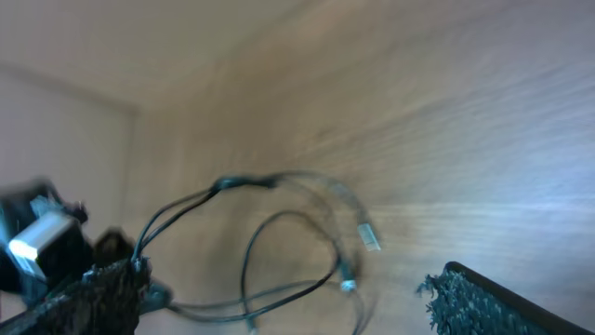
Q: Depth of the spot at [284, 198] from the viewer in cm? Tell me briefly.
A: It's about 48.6 centimeters away.
Q: So is the spot at [165, 297] further from the camera than 10 centimeters, would you say?
A: yes
Q: Say which is nearer to the lens: the spot at [288, 59] or the spot at [464, 219]. Tell me briefly.
A: The spot at [464, 219] is closer.
Q: Please compare the spot at [503, 253] and the spot at [28, 259] and say which is nearer to the camera. Tell me briefly.
A: The spot at [28, 259].
Q: Looking at this photo, what's the depth of the spot at [317, 167] in cm? Tell me briefly.
A: Somewhere near 45.2 centimeters.
Q: Between the spot at [28, 259] and the spot at [464, 219], what's the distance in cm? Tell me briefly.
A: Roughly 39.3 centimeters in a straight line.
